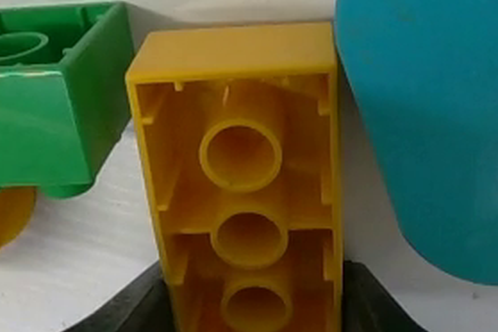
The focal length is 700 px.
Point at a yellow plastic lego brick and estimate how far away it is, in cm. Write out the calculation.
Location: (234, 102)
Opposite edges: (150, 203), (340, 198)
Span in pixels = √((340 - 150)² + (203 - 198)²) = 190 px
True span ≈ 3.1 cm
Depth = focal length × true span / span in pixels = 700 × 3.1 / 190 = 11.4 cm
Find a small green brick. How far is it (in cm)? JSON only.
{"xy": [9, 95], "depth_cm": 9.9}
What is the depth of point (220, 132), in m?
0.113
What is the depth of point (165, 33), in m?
0.117
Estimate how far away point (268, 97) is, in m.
0.109
